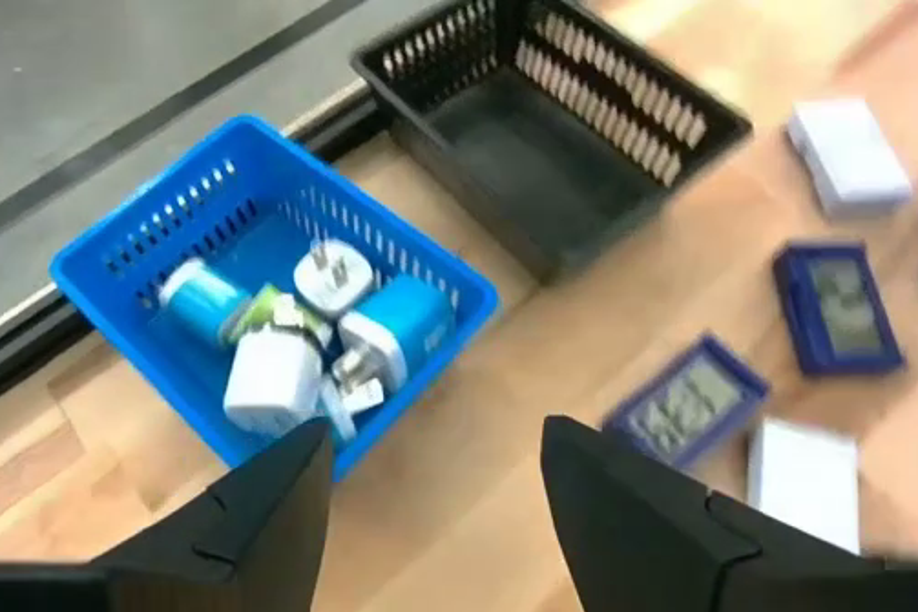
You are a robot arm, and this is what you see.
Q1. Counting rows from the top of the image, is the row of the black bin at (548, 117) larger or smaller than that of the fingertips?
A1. Smaller

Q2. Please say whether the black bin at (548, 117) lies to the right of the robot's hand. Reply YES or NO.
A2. YES

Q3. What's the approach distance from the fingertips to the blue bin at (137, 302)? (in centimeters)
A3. 16.7 cm

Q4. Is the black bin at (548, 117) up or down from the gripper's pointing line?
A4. Up

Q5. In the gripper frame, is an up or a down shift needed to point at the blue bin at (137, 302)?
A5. Down

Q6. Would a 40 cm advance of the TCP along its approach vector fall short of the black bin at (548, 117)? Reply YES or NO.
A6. NO

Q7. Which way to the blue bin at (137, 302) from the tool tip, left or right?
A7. Left

